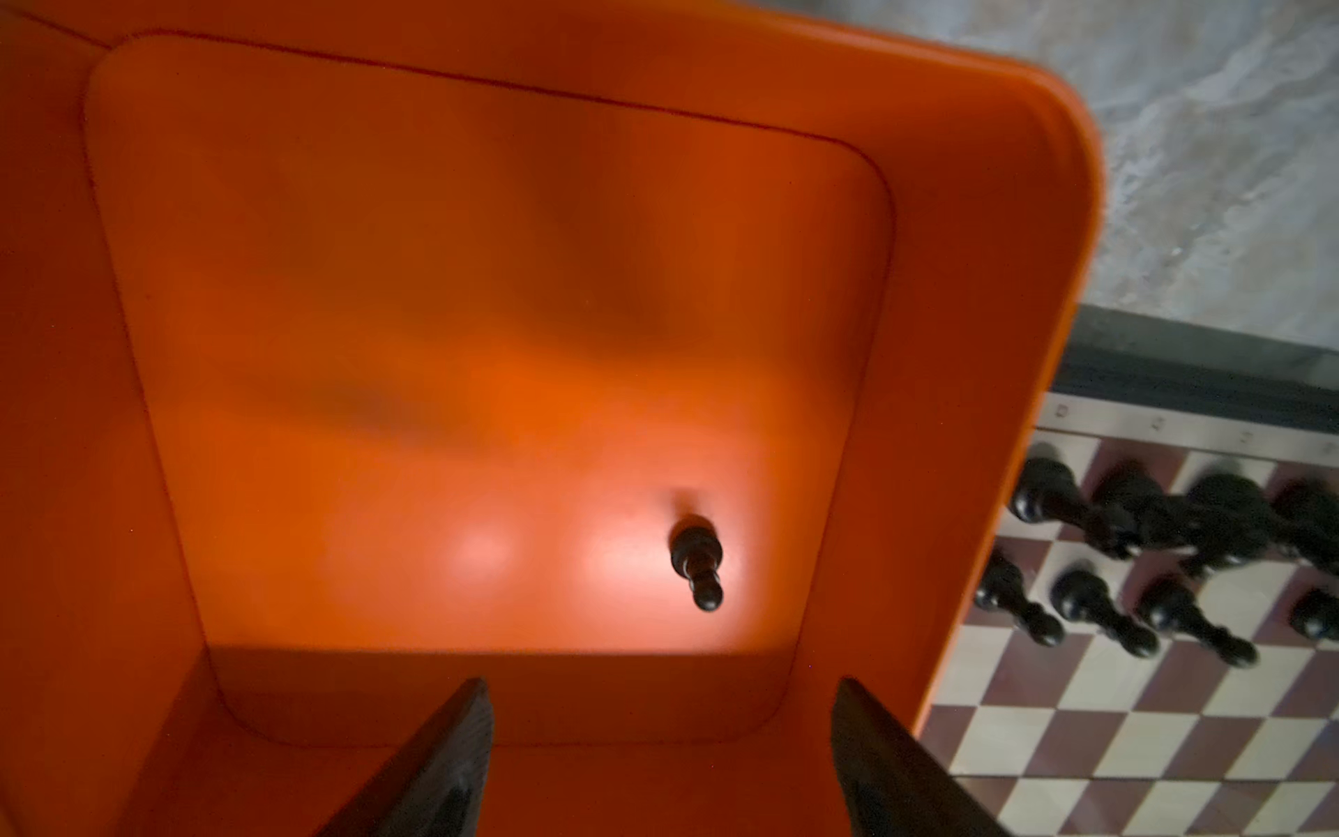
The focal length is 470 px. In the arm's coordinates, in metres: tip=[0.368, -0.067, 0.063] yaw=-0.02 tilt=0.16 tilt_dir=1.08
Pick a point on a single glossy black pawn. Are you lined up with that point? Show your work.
Single glossy black pawn: at (698, 562)
Spot straight below the gripper: (643, 551)
Error right in the picture ≈ 0.016 m
Error up in the picture ≈ 0.002 m
Picture right, in the arm's axes = (cos(yaw), sin(yaw)) = (cos(-0.02), sin(-0.02)) = (1.000, -0.020)
Picture up, in the arm's axes = (-sin(yaw), cos(yaw)) = (0.020, 1.000)
Move = error right × picture right + error up × picture up = 0.016 × (1.000, -0.020) + 0.002 × (0.020, 1.000) = (0.016, 0.002) m
Goal = tip + move = (0.368, -0.067) + (0.016, 0.002) = (0.384, -0.065) m
Distance to move = √(0.016² + 0.002²) = 0.016 m
Lined up (within 0.02 m)? 0.016 < 0.02, so yes
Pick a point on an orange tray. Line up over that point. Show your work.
Orange tray: at (1072, 181)
Spot straight below the gripper: (643, 551)
Error right in the picture ≈ 0.061 m
Error up in the picture ≈ 0.088 m
Picture right, in the arm's axes = (cos(yaw), sin(yaw)) = (cos(-0.02), sin(-0.02)) = (1.000, -0.020)
Picture up, in the arm's axes = (-sin(yaw), cos(yaw)) = (0.020, 1.000)
Move = error right × picture right + error up × picture up = 0.061 × (1.000, -0.020) + 0.088 × (0.020, 1.000) = (0.063, 0.087) m
Goal = tip + move = (0.368, -0.067) + (0.063, 0.087) = (0.431, 0.020) m
Distance to move = √(0.063² + 0.087²) = 0.107 m
Lined up before the move (within 0.02 m)? 0.107 ≥ 0.02, so no
